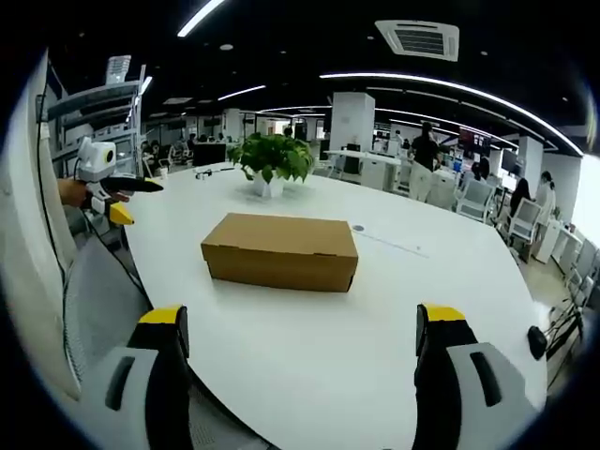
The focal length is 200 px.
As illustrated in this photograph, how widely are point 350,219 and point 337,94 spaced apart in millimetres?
5817

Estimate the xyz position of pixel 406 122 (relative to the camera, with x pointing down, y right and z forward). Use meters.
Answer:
(-3.199, 3.386, 5.124)

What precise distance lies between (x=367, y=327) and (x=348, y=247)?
0.155 meters

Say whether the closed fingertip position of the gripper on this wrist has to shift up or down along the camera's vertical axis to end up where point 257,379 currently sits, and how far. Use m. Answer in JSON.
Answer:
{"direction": "down", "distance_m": 0.163}

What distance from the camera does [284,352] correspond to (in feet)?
0.826

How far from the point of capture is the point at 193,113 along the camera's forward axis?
17.336 ft

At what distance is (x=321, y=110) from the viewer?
212.32 inches

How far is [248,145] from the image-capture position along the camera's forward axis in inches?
30.28

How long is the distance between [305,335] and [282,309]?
0.067 meters

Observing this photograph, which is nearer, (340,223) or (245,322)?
(245,322)

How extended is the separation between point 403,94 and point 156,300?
6.293 m

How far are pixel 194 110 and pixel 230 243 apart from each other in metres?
7.126

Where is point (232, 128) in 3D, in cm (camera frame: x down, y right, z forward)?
(-295.0, -216.1, 553.0)

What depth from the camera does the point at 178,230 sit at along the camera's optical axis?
57.1 centimetres

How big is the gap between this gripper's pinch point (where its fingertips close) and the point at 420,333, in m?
0.072

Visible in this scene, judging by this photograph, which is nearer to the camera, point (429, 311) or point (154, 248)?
point (429, 311)

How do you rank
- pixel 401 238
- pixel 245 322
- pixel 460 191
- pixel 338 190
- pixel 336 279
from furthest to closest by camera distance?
pixel 460 191 → pixel 338 190 → pixel 401 238 → pixel 336 279 → pixel 245 322

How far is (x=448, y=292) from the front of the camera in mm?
353

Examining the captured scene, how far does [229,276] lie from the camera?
378 mm

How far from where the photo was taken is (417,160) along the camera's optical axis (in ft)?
7.481

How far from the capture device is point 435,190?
2371mm

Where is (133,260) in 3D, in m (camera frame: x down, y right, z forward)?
(0.108, -0.468, 0.397)

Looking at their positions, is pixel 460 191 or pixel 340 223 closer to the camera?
pixel 340 223

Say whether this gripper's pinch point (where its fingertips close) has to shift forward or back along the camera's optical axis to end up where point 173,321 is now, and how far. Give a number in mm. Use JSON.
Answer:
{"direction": "back", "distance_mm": 52}

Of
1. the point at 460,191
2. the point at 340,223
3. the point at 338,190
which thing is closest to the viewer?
the point at 340,223

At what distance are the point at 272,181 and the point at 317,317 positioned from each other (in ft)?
2.185

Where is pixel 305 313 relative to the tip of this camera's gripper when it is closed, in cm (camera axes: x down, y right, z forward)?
(10.8, -0.4, 19.7)
